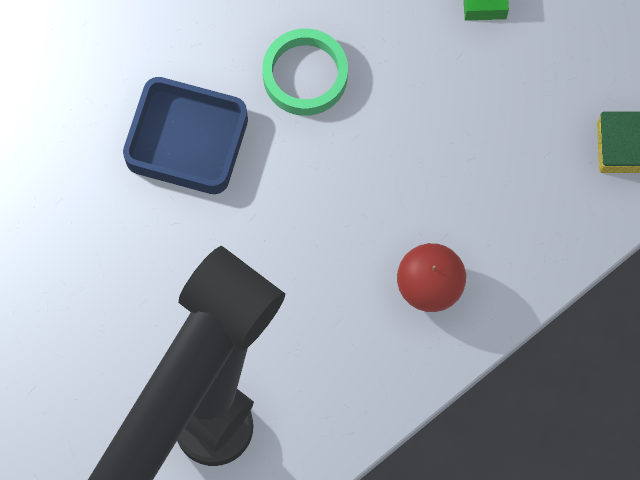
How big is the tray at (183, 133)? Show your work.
Actual size ≈ 12.4 cm
Endpoints: (133, 120), (238, 149)
Apparent size = sqrt((238 - 133)^2 + (149 - 120)^2) = 109 px
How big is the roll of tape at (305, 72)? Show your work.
Actual size ≈ 10.1 cm
Endpoints: (305, 29), (305, 115)
Apparent size = 115 - 29 = 86 px
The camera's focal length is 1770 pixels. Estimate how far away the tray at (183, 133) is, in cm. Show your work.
Distance = focal length * actual size / apparent size = 1770 * 12.4 / 109 = 201.4 cm
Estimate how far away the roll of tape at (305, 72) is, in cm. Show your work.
Distance = focal length * actual size / apparent size = 1770 * 10.1 / 86 = 207.9 cm
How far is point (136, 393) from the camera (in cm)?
193.4
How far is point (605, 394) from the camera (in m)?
2.543
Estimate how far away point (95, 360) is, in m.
1.944
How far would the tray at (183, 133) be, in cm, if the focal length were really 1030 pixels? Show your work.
Distance = focal length * actual size / apparent size = 1030 * 12.4 / 109 = 117.2 cm
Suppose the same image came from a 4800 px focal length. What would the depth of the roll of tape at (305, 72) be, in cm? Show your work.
Distance = focal length * actual size / apparent size = 4800 * 10.1 / 86 = 563.7 cm
